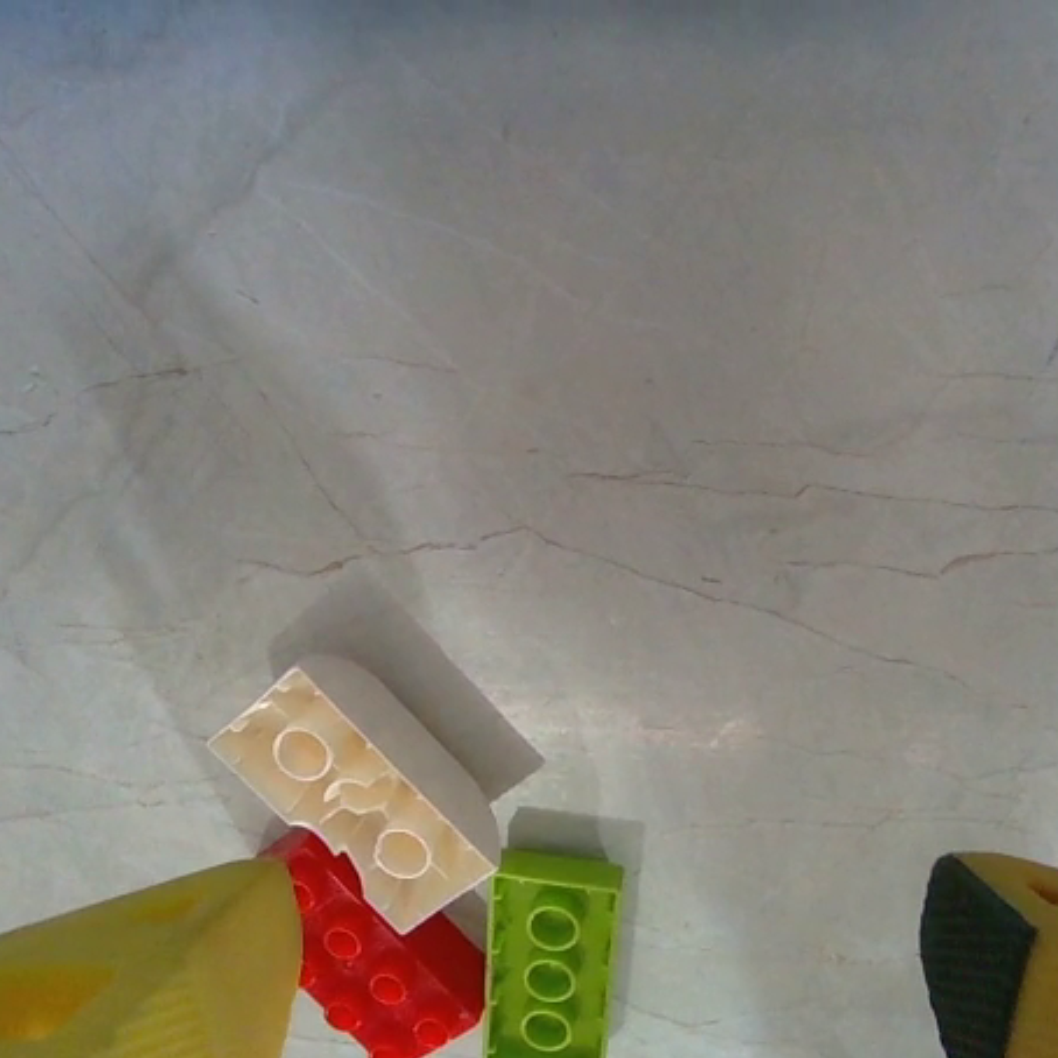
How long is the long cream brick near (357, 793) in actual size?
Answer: around 6.4 centimetres
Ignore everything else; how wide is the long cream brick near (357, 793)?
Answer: Maybe 3.5 centimetres.
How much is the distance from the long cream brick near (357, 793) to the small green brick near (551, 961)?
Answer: ~6.5 centimetres
